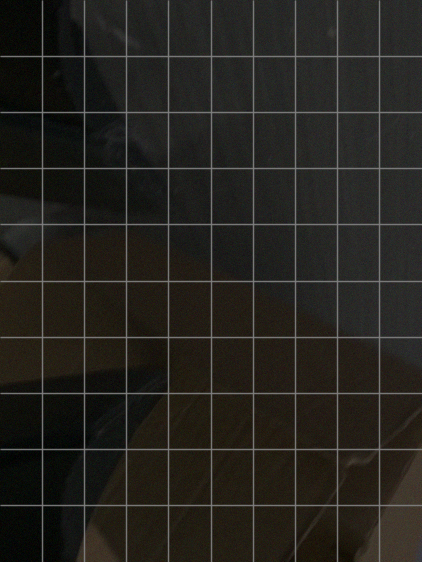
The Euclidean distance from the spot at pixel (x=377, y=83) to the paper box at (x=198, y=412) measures 253 millimeters.
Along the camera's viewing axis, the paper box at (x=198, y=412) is 137 millimeters out.
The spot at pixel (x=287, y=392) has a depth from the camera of 135 millimeters.
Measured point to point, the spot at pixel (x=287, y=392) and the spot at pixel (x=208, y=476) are 33 millimeters apart.
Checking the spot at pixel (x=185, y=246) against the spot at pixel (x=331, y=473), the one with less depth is the spot at pixel (x=331, y=473).
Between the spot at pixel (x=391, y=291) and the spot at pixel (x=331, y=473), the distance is 344 millimeters.
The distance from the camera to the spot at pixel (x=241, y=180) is 282 millimeters.
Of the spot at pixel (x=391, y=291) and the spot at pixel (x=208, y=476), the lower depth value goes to the spot at pixel (x=208, y=476).
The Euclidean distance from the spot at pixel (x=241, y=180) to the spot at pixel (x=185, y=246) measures 52 millimeters.
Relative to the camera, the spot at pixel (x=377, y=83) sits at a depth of 295 millimeters.
